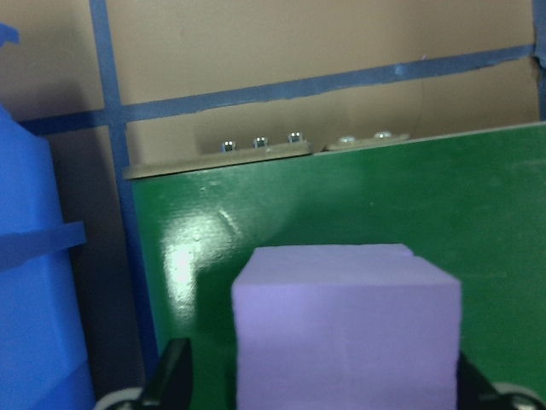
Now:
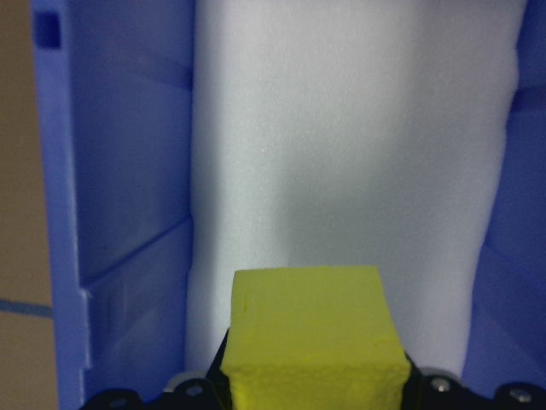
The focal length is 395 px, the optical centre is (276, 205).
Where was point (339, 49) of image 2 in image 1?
out of view
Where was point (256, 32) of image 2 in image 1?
out of view
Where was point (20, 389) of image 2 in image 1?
out of view
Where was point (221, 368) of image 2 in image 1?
on the gripper
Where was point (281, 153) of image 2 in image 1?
out of view
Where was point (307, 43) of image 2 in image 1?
out of view
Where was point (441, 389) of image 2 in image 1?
on the gripper
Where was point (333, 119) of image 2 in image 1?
out of view
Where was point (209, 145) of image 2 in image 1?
out of view
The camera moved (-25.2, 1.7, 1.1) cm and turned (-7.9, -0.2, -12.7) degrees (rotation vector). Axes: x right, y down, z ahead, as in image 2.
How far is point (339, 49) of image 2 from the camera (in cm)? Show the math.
In image 1: out of view, so can't triangulate
Estimated depth ~ 20.6 cm
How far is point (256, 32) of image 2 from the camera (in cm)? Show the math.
In image 1: out of view, so can't triangulate
Estimated depth ~ 20.8 cm
